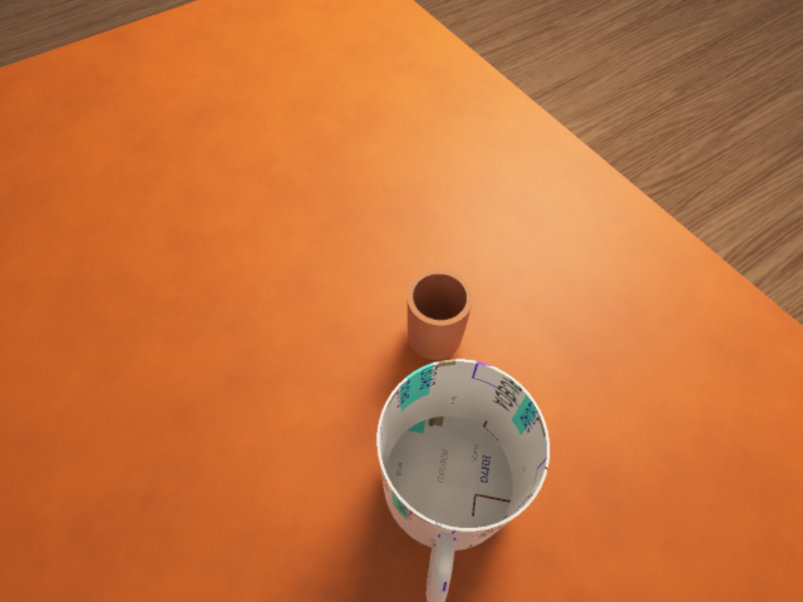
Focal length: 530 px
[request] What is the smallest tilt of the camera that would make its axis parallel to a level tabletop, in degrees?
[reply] about 60°
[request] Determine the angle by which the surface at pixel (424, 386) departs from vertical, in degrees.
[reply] about 0°
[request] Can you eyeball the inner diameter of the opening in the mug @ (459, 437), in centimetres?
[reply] about 9.2 centimeters
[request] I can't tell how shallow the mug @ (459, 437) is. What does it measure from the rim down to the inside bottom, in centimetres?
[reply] about 10.1 centimeters
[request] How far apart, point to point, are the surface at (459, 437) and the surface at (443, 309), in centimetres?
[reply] about 10.4 centimeters
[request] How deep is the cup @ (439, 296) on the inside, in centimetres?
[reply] about 5.9 centimeters
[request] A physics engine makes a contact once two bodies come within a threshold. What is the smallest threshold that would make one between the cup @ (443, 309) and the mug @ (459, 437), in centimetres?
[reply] about 4.5 centimeters
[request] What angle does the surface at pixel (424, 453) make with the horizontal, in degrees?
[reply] about 0°
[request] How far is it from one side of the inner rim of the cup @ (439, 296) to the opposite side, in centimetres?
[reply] about 3.9 centimeters
